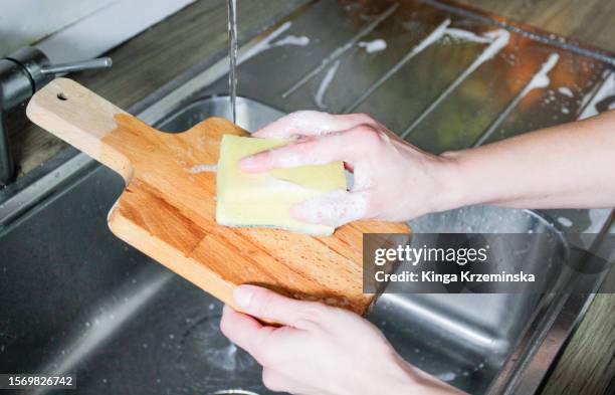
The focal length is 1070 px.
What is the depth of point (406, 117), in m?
1.071
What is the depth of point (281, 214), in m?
0.800
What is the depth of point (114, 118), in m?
0.851
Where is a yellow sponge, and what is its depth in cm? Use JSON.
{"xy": [269, 188], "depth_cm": 79.8}
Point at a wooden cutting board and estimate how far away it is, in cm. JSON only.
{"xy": [190, 205], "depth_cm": 81.3}
